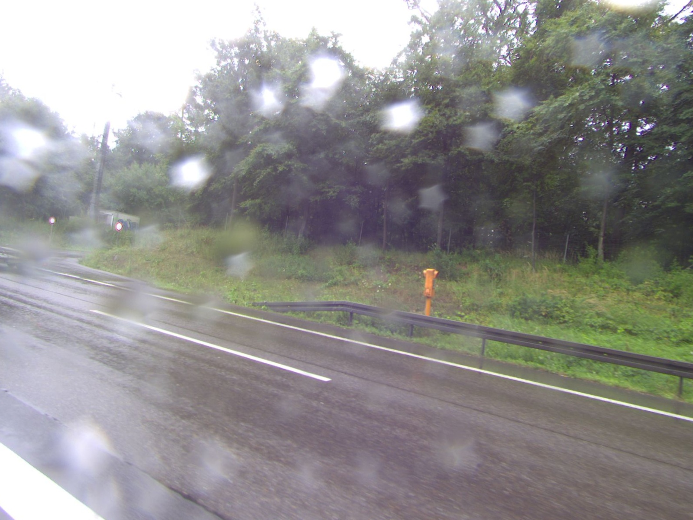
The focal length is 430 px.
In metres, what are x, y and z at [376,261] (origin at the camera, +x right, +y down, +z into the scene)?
(1.32, 0.10, 19.04)

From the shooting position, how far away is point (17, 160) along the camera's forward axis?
39.3 metres

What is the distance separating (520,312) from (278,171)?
14.7 meters

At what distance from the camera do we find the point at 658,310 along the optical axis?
1268cm

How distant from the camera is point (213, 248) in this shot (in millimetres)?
22907

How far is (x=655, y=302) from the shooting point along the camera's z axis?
13.0 m

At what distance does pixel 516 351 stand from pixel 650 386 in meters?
2.79

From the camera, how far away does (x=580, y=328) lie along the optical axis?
11937 millimetres

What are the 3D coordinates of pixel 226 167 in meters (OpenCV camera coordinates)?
(-7.95, -5.87, 28.58)

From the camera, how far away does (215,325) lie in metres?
9.36

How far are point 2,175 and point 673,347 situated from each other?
49.0m

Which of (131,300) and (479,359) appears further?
(131,300)

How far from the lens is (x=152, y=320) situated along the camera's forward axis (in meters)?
8.94

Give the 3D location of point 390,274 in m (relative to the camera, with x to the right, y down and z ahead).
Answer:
(1.72, 0.55, 16.86)

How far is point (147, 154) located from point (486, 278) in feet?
227

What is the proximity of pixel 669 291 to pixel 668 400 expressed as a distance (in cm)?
693

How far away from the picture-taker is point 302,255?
20.7 m

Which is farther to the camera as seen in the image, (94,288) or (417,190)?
(417,190)

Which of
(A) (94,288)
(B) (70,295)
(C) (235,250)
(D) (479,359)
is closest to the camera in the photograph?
(D) (479,359)

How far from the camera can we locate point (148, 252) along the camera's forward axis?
76.5 ft

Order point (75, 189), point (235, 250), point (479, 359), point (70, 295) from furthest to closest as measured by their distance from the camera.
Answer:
point (75, 189), point (235, 250), point (70, 295), point (479, 359)

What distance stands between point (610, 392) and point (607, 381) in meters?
0.36
